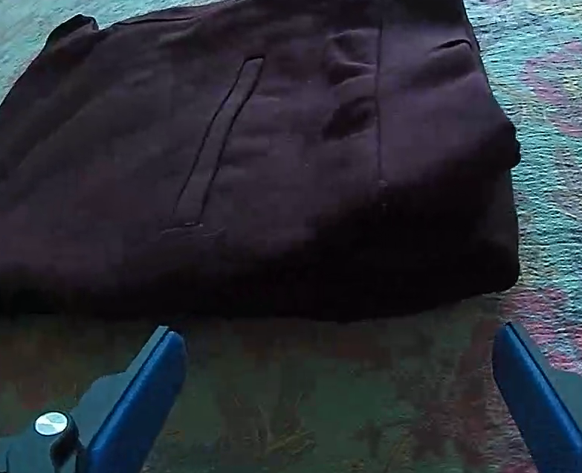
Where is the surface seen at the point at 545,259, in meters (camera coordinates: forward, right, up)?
(0.144, 0.091, -0.009)

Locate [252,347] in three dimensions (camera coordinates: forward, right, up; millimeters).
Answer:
(158, -14, -39)

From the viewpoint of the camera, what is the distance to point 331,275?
0.469 ft

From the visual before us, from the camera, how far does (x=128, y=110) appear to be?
0.212 metres

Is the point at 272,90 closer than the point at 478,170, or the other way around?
the point at 478,170

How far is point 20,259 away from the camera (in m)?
0.175

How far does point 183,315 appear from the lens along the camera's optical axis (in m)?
0.171

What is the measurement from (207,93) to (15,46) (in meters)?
0.396

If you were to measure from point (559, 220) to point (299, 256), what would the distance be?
100 mm

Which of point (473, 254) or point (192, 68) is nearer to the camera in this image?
point (473, 254)

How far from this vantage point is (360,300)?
0.147 m

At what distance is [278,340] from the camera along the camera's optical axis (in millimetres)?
157

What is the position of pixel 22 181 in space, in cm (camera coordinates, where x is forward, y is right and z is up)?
(20.9, -14.3, 2.7)

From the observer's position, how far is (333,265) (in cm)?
14.1

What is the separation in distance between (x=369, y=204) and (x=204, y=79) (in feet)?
0.402

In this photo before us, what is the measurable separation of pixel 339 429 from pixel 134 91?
188mm

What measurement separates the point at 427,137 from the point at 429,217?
2.6cm

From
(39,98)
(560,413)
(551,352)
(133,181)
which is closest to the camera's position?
(560,413)

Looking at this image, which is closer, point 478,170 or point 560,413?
point 560,413

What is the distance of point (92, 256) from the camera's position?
0.535ft

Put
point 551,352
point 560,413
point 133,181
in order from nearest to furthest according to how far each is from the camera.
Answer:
point 560,413 < point 551,352 < point 133,181

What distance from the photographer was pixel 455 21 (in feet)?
0.587
